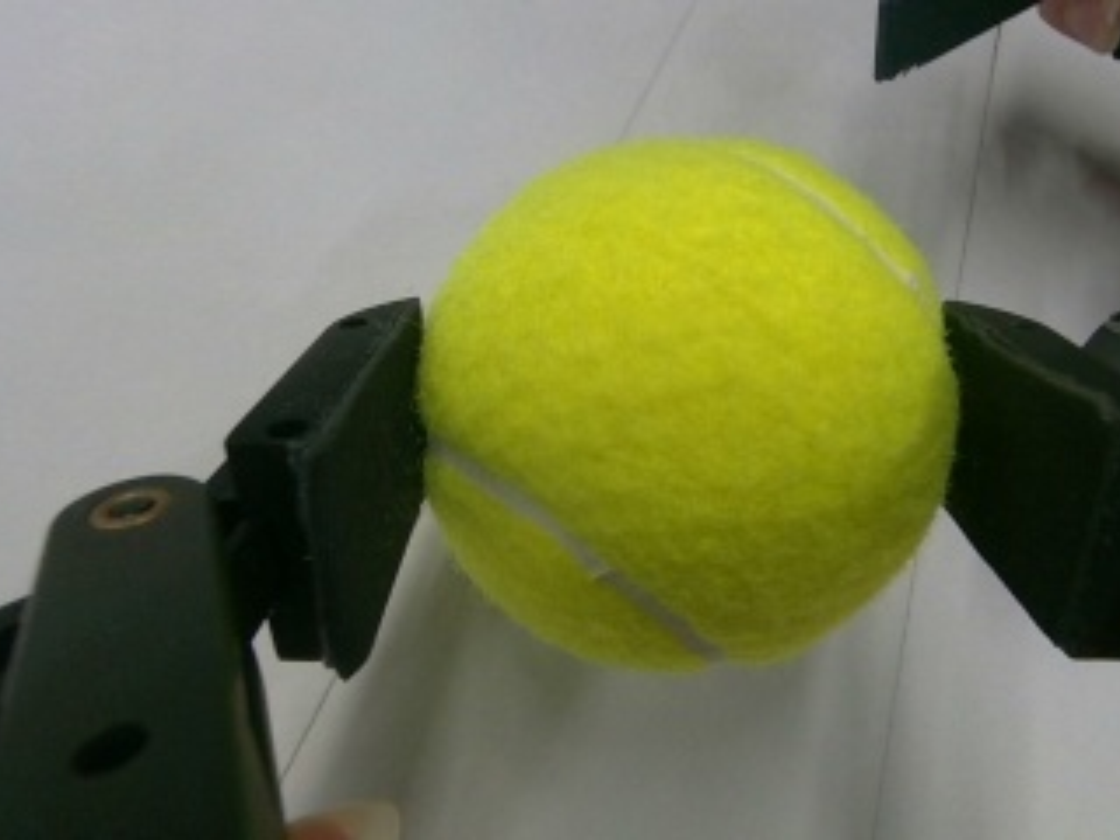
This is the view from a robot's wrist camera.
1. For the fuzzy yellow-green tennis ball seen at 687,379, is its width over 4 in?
no
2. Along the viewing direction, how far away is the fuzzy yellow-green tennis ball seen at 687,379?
About 7.7 cm.
